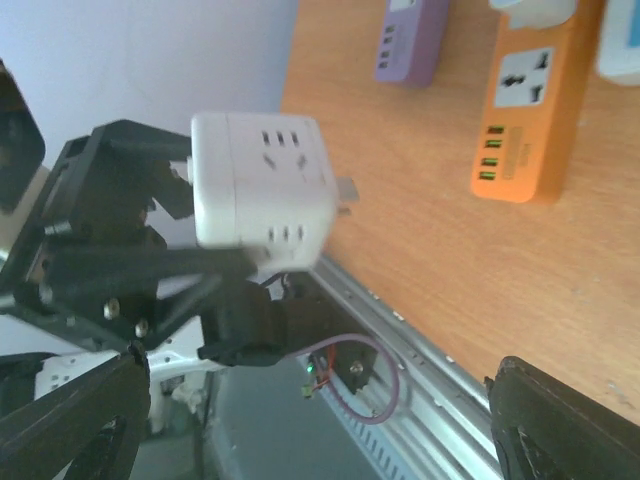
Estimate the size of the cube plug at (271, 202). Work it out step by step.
Actual span: about 6.9 cm
Endpoints: (268, 114), (274, 269)
Span in pixels = sqrt((274 - 268)^2 + (269 - 114)^2) = 155 px
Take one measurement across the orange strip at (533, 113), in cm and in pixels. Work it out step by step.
Actual span: about 10.6 cm
Endpoints: (517, 202), (549, 27)
Span in pixels = sqrt((549 - 517)^2 + (202 - 27)^2) = 178 px
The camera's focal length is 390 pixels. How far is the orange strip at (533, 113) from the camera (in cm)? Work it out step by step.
Depth = focal length * actual span / span in pixels = 390 * 10.6 / 178 = 23.2 cm
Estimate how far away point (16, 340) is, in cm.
61.3
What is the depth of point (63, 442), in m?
0.064
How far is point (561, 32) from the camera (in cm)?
22.9
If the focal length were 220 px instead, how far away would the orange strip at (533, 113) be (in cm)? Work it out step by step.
Depth = focal length * actual span / span in pixels = 220 * 10.6 / 178 = 13.1 cm
